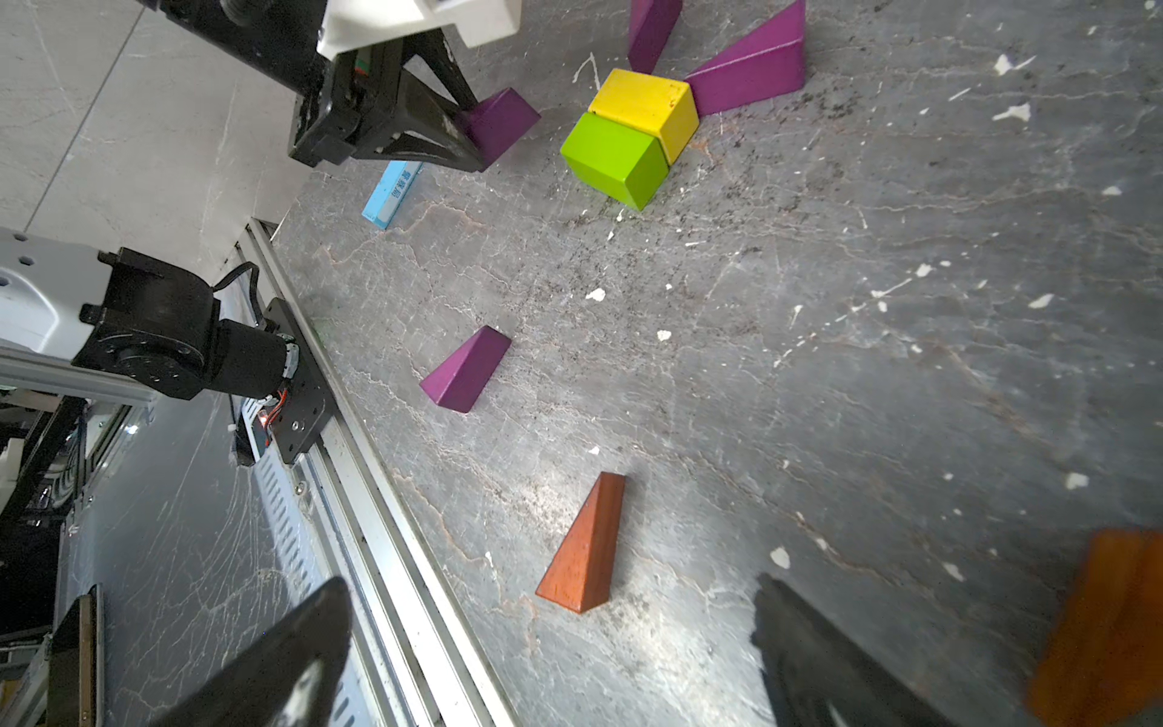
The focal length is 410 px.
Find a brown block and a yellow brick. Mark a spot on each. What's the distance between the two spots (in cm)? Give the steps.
Brown block: at (575, 584), depth ≈ 18.5 cm
Yellow brick: at (644, 102), depth ≈ 24.0 cm
Difference in the image plane ≈ 24.1 cm
Depth difference = 24.0 - 18.5 = 5.5 cm
Total distance = √(difference in the image plane² + depth difference²) = √(24.1² + 5.5²) = 24.7 cm
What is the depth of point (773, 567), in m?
0.17
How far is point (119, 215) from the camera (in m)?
0.51
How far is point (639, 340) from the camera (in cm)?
23.4
